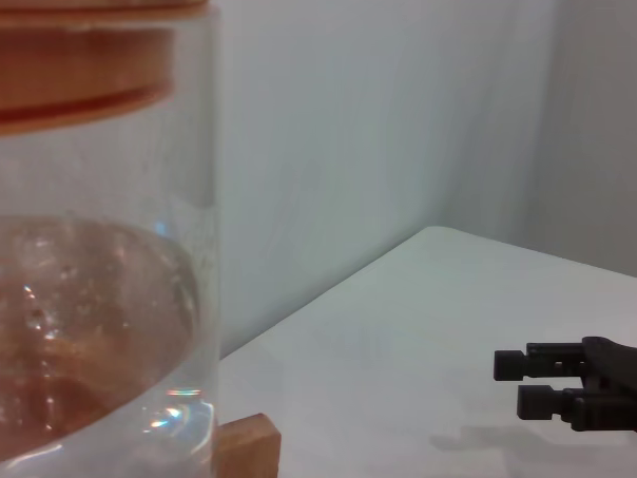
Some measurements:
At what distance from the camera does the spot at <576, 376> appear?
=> I'd estimate 44 centimeters.
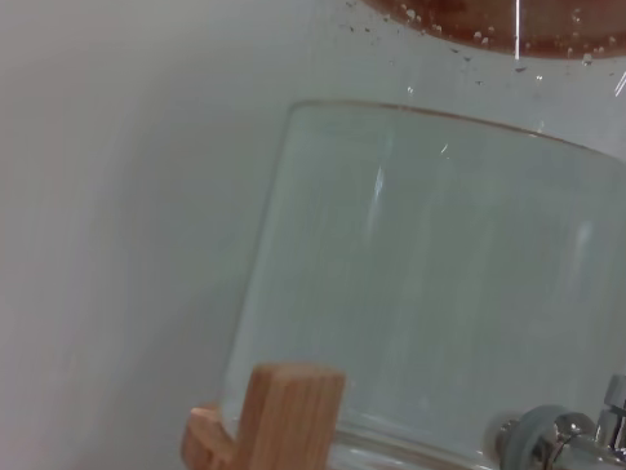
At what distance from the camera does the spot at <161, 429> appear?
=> I'd estimate 42 centimeters.
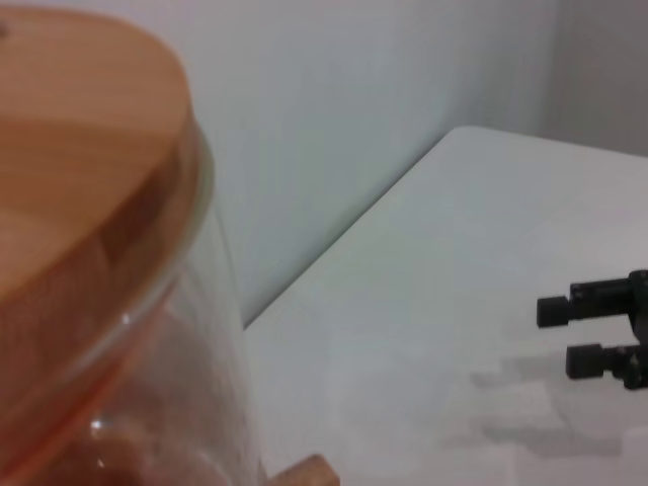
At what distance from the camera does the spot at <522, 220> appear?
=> I'd estimate 64 centimeters.
